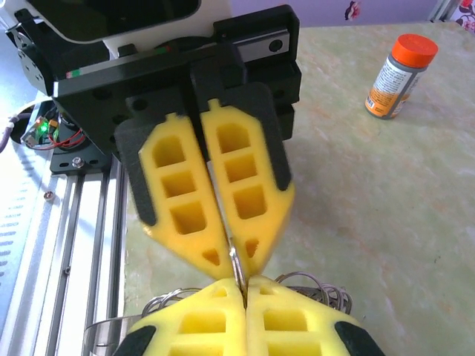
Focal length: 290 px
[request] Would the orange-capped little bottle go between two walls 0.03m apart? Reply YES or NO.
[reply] NO
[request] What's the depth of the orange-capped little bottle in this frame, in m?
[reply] 0.386
